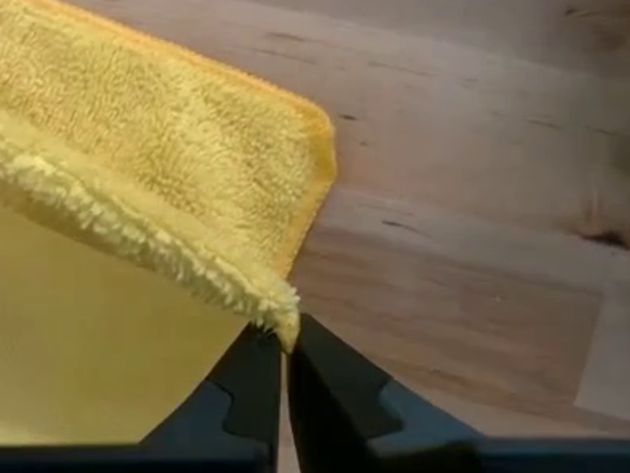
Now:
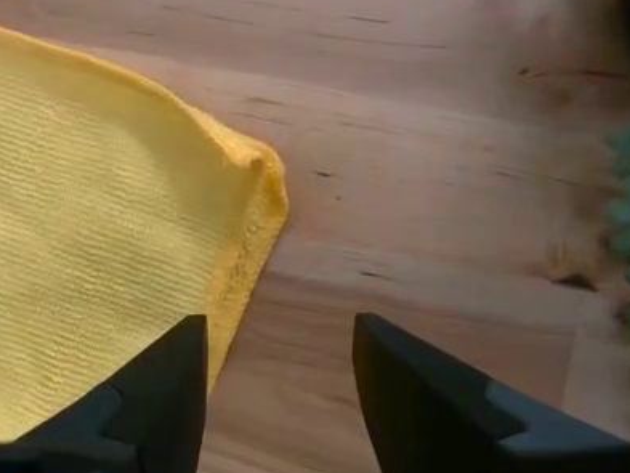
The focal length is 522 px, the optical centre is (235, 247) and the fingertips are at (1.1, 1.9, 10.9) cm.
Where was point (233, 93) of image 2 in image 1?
[254, 28]
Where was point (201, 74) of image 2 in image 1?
[219, 6]
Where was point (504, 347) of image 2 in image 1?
[529, 304]
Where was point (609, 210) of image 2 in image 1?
out of view
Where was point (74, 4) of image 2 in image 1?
out of view
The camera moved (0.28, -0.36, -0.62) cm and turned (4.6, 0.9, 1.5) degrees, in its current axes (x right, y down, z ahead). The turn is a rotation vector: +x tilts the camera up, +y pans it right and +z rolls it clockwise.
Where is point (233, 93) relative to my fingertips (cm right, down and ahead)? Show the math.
Match in image 1: (254, 28)
Lens distortion: small
Without the rotation = (254, 28) rotated by (-4.6, -0.9, -1.5) degrees = (240, 76)
Shift in y = 76 - 93 = -17 px
Pixels from centre = 76 - 247 = -171 px
Depth = (focal length * move down - pixels from centre * move ahead) / shift = (522 * (-0.36) - (-171) * (-0.62)) / (-17) = (-187.92 - 106.02) / (-17) = -293.94 / (-17) = 17.3 cm
Right of the camera = (x - centre x) * depth / focal length = (233 - 235) * 17.3 / 522 = -0.1 cm
Down from the camera = (y - centre y) * depth / focal length = (93 - 247) * 17.3 / 522 = -5.1 cm
From the fingertips = (right, down, depth) - fingertips = (-0.1, -5.1, 17.3) - (1.1, 1.9, 10.9) = (-1.2, -7.0, 6.4) cm
Between the fingers? no
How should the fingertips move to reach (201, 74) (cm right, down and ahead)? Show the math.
Match in image 1: (219, 6)
Lens distortion: small
Without the rotation = (219, 6) rotated by (-4.6, -0.9, -1.5) degrees = (206, 56)
Shift in y = 56 - 74 = -18 px
Pixels from centre = 56 - 247 = -191 px
Depth = (focal length * move down - pixels from centre * move ahead) / shift = (522 * (-0.36) - (-191) * (-0.62)) / (-18) = (-187.92 - 118.42) / (-18) = -306.34 / (-18) = 17.0 cm
Right of the camera = (x - centre x) * depth / focal length = (201 - 235) * 17.0 / 522 = -1.1 cm
Down from the camera = (y - centre y) * depth / focal length = (74 - 247) * 17.0 / 522 = -5.6 cm
From the fingertips = (right, down, depth) - fingertips = (-1.1, -5.6, 17.0) - (1.1, 1.9, 10.9) = (-2.2, -7.5, 6.1) cm
Between the fingers? no
